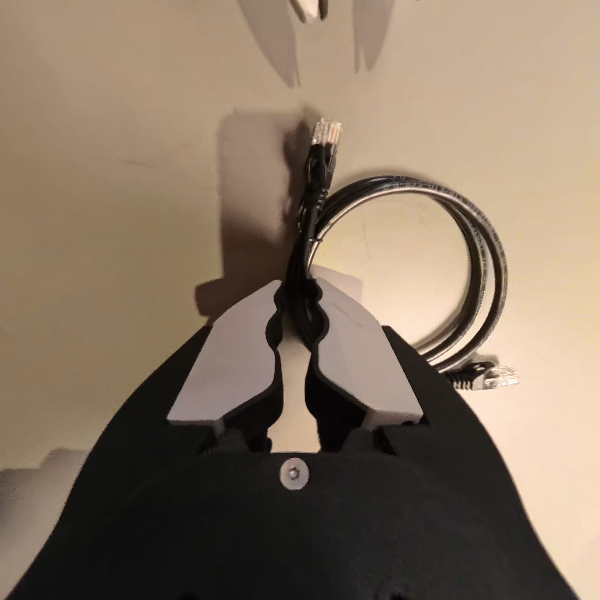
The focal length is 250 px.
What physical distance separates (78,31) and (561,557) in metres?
0.49

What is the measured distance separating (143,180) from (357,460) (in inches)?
6.02

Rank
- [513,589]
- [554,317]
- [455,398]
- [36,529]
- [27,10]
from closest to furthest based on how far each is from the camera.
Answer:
[513,589] < [455,398] < [27,10] < [554,317] < [36,529]

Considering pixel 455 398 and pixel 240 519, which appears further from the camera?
pixel 455 398

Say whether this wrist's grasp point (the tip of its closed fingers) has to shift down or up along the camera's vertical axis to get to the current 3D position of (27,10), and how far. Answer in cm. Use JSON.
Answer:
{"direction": "up", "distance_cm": 11.7}

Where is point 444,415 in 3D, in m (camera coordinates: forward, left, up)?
(0.064, -0.037, -0.030)

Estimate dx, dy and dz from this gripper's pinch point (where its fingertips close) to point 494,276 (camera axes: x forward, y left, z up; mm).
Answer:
(6, -117, 5)

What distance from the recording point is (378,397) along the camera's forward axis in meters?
0.07

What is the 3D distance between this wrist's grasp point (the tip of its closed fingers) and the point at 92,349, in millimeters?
128

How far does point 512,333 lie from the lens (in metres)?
0.16

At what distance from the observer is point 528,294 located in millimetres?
156

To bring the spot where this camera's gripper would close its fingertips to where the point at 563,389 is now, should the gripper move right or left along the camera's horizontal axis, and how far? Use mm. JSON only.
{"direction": "right", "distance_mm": 185}

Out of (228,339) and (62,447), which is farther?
(62,447)

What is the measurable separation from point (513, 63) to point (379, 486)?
0.19m

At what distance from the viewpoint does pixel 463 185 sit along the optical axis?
0.14 m

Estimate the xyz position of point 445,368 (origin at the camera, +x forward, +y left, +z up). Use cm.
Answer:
(15.5, -9.0, -4.2)

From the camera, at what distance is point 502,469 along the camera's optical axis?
5.4cm

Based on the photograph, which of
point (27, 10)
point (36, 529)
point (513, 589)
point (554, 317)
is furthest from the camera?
point (36, 529)

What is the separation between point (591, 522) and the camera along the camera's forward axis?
0.695 ft

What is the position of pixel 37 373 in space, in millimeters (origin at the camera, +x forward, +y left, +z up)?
(152, 158, -45)

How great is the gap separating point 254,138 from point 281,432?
178mm

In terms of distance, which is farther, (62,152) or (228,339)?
(62,152)

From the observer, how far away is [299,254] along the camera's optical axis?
13.2 centimetres

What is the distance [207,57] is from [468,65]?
12.6cm

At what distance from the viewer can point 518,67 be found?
0.12 m

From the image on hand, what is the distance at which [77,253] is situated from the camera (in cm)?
13.6

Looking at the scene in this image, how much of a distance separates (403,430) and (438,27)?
0.17 meters
